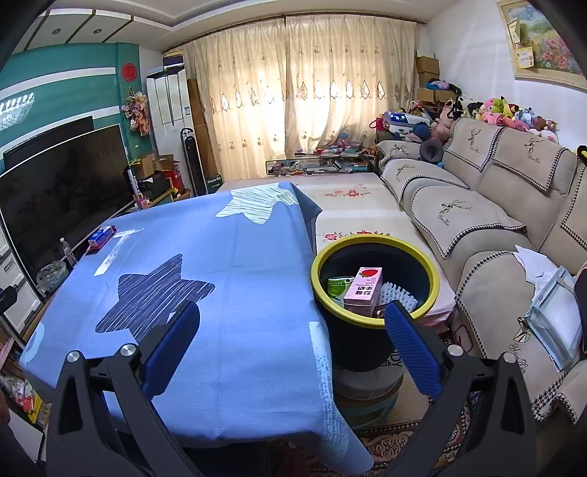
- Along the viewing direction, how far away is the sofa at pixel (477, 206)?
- around 89.2 centimeters
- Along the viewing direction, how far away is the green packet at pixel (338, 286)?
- around 42.2 centimeters
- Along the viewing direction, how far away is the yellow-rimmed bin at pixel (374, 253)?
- around 46.1 centimeters
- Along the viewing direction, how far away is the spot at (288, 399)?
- around 17.5 centimeters
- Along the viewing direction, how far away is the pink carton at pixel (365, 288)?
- around 37.3 centimeters
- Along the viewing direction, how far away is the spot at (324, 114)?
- around 248.6 centimeters
